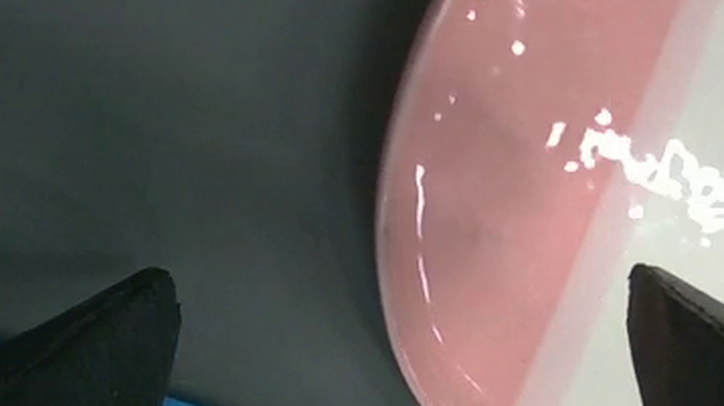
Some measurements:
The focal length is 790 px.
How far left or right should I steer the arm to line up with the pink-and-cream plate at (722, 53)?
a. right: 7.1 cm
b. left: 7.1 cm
a

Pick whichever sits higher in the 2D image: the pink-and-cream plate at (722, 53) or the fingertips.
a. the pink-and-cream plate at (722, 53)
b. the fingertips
a

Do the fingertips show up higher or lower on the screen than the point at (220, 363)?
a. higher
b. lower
a

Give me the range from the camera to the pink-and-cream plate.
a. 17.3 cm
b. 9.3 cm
a

